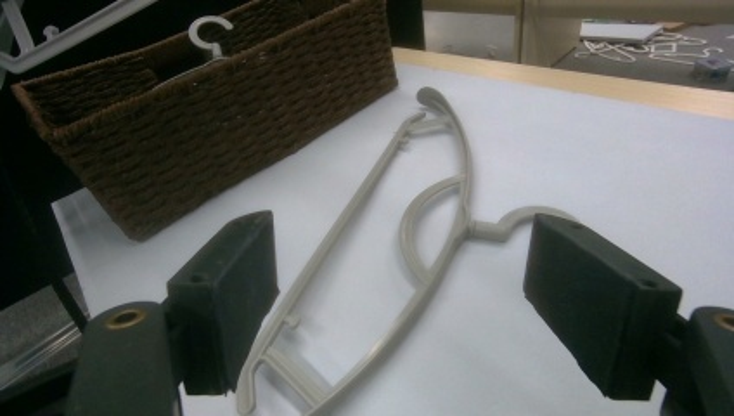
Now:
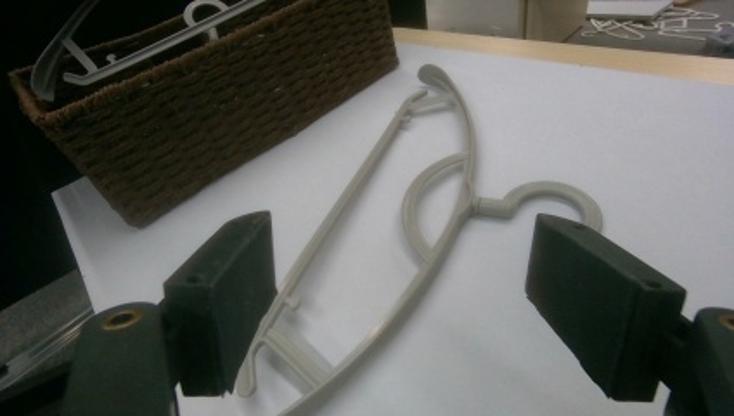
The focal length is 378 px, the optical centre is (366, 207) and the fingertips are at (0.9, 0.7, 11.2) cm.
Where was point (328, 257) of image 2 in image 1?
[327, 276]
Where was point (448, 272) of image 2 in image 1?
[445, 293]
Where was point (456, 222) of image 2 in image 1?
[452, 244]
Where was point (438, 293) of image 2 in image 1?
[435, 314]
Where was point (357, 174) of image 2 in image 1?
[356, 194]
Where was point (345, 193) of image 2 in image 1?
[344, 212]
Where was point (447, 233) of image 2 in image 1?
[444, 254]
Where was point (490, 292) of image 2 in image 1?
[486, 314]
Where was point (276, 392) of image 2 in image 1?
[274, 411]
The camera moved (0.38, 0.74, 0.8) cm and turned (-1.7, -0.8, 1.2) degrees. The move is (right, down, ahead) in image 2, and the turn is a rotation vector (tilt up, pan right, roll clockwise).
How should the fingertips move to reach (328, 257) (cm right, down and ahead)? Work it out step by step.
In image 1: (327, 276)
Lens distortion: small
With the camera's turn undone = (327, 276) rotated by (1.7, 0.8, -1.2) degrees = (334, 265)
Disparity in y = 265 − 257 = 8 px, too small to triangulate
Estimated depth ≈ 28.4 cm
Right of the camera = (x − centre x) × depth / focal length = (328 − 366) × 28.4 / 378 = -2.9 cm
Down from the camera = (y − centre y) × depth / focal length = (257 − 207) × 28.4 / 378 = 3.8 cm
From the fingertips = (right, down, depth) − fingertips = (-2.9, 3.8, 28.4) − (0.9, 0.7, 11.2) = (-3.8, 3.1, 17.2) cm
Between the fingers? no
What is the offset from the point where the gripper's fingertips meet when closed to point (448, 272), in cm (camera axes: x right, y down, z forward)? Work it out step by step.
In image 1: (445, 293)
Lens distortion: small
With the camera's turn undone = (445, 293) rotated by (1.7, 0.8, -1.2) degrees = (452, 280)
Disparity in y = 280 − 272 = 8 px, too small to triangulate
Estimated depth ≈ 25.1 cm
Right of the camera = (x − centre x) × depth / focal length = (448 − 366) × 25.1 / 378 = 5.4 cm
Down from the camera = (y − centre y) × depth / focal length = (272 − 207) × 25.1 / 378 = 4.3 cm
From the fingertips = (right, down, depth) − fingertips = (5.4, 4.3, 25.1) − (0.9, 0.7, 11.2) = (4.5, 3.6, 13.9) cm
Between the fingers? no
